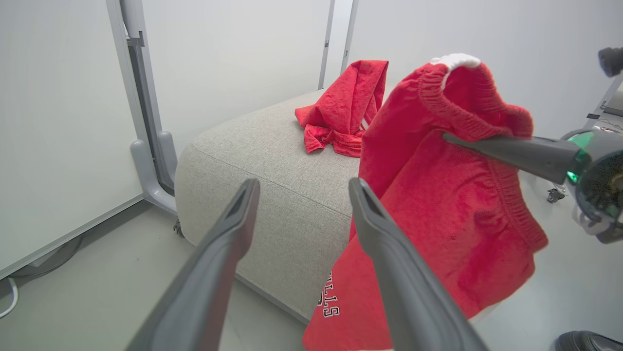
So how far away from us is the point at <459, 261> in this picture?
Around 7.0 inches.
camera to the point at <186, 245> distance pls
It's 25.2 inches away.
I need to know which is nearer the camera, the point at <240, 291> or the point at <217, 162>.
The point at <217, 162>, I think.
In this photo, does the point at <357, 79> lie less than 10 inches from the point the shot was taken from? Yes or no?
No
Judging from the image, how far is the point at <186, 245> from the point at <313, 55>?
I get 44.8 inches.
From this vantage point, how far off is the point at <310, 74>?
53.4 inches from the camera.
